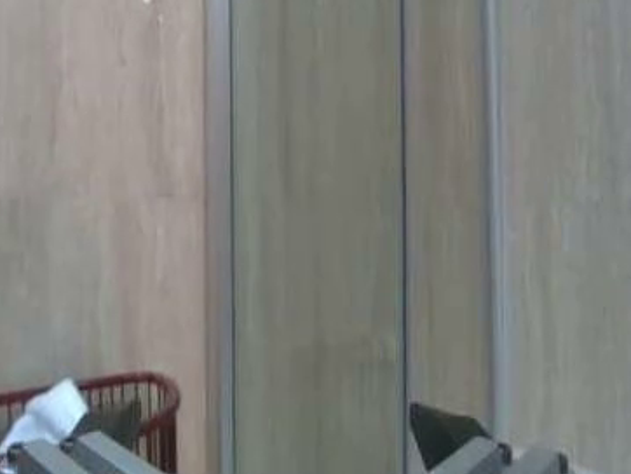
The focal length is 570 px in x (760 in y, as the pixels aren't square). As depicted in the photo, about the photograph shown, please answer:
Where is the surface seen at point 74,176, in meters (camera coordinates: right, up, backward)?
(-0.350, 0.066, -0.787)

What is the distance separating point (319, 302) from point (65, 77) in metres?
0.437

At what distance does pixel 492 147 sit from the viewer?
0.640 meters

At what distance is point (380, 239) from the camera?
69.7 centimetres

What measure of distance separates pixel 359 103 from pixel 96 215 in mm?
402

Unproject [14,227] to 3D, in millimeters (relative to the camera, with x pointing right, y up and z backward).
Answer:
(-413, 10, -735)

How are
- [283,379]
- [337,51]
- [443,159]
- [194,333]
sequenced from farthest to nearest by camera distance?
[194,333] > [283,379] > [337,51] > [443,159]

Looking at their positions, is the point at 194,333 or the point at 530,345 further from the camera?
the point at 530,345

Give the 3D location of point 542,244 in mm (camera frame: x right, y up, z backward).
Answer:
(531, -12, -1410)

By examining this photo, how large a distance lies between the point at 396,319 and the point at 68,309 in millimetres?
460

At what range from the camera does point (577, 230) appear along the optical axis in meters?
1.355

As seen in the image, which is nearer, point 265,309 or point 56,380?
point 56,380

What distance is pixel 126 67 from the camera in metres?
0.839

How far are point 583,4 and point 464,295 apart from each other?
95.6cm

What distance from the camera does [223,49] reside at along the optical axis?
2.994 feet

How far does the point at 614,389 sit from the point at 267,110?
91.9 centimetres

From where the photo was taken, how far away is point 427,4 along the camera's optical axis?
0.658 meters

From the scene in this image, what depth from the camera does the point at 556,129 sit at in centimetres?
139.2

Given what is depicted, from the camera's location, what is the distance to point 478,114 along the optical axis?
63.1cm

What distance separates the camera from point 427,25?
0.658m

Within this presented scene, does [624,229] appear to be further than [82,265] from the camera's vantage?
Yes

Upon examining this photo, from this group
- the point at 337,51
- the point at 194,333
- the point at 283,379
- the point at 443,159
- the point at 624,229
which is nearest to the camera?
the point at 443,159

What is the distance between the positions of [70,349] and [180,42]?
40.0 cm
